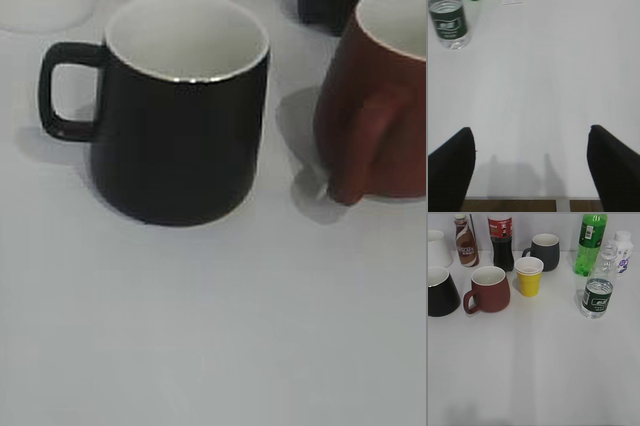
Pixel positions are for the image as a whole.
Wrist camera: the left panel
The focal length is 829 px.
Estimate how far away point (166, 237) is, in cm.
42.3
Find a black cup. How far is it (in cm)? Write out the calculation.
Location: (169, 102)
Opposite edges: (37, 92), (263, 120)
Size in the image = sqrt((263 - 37)**2 + (120 - 92)**2) = 228 px
Real size ~ 11.6 cm
Depth = focal length * real size / size in the image = 829 * 11.6 / 228 = 42.2 cm
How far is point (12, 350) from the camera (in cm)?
36.8
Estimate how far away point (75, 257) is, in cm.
41.0
